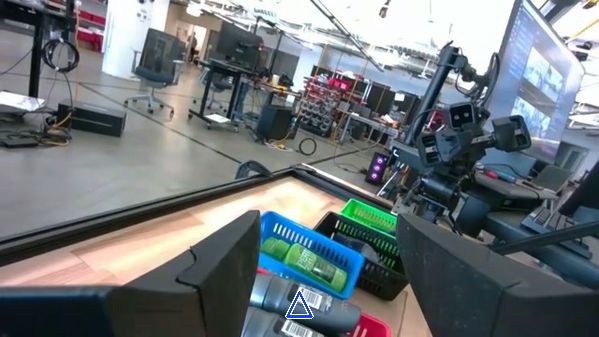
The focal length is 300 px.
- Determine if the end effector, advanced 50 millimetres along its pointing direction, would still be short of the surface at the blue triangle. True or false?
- true
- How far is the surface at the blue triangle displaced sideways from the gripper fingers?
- 13 millimetres left
